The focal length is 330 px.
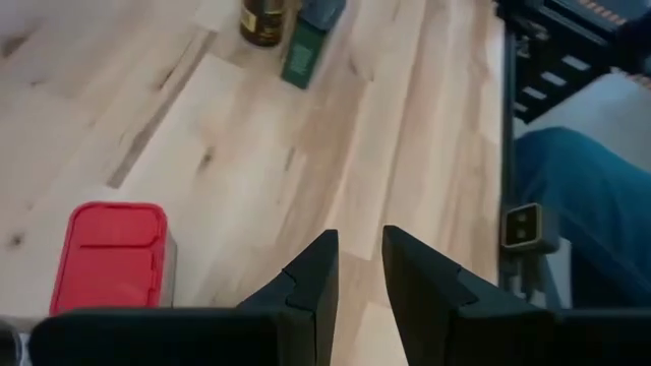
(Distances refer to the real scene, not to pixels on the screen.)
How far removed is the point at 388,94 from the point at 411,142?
0.221ft

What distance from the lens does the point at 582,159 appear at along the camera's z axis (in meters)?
0.511

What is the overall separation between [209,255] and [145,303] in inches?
3.74

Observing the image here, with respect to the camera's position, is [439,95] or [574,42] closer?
[439,95]

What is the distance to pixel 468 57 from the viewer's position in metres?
0.470

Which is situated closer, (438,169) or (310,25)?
(310,25)

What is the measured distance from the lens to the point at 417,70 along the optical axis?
1.395 feet

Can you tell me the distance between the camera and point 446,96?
42.4 centimetres

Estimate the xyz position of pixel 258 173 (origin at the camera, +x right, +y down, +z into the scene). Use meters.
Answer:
(-0.064, -0.012, 0.304)

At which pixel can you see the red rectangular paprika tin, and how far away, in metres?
[110, 257], 0.172 metres

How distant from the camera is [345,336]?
274 millimetres

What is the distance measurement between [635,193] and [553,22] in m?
0.309

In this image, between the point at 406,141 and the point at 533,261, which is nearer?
the point at 533,261

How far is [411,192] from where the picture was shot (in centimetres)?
34.9

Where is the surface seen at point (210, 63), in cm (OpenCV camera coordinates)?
(-11.9, -12.4, 33.2)

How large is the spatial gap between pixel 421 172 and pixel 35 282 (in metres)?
0.344

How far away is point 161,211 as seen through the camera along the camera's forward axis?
18.9cm

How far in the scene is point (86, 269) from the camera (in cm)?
16.6
